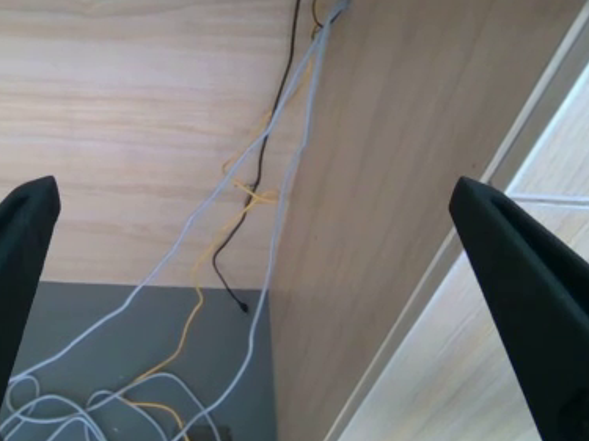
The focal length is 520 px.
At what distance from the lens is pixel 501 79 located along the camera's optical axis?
36.9 cm

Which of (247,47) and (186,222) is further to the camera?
(186,222)

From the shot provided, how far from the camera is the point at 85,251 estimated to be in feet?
3.632

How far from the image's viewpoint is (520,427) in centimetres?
64.2

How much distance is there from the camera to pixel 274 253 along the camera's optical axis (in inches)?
45.02

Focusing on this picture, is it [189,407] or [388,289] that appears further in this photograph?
[189,407]

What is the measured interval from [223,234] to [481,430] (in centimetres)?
61.7

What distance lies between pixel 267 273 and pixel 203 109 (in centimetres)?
44.0

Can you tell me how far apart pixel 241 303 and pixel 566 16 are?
985mm

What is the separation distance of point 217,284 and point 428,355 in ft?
2.498

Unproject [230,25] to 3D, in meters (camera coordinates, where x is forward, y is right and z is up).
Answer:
(0.781, -0.096, 0.285)

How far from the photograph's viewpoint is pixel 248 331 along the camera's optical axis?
1170mm

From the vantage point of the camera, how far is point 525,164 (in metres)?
0.338

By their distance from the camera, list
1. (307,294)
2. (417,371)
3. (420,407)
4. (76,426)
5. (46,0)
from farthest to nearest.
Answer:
(76,426), (307,294), (46,0), (420,407), (417,371)

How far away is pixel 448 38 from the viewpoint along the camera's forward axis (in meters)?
0.447

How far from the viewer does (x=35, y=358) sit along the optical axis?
1051mm

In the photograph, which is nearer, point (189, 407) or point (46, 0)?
point (46, 0)

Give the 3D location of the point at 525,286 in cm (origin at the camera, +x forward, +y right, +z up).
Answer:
(11.0, 4.3, -1.3)

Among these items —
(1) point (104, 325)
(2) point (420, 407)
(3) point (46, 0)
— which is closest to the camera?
(2) point (420, 407)

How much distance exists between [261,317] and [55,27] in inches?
28.65

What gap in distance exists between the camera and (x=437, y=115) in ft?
1.505

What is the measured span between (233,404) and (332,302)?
18.28 inches

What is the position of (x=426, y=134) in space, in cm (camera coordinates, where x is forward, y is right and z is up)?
(47.8, 11.1, 7.3)
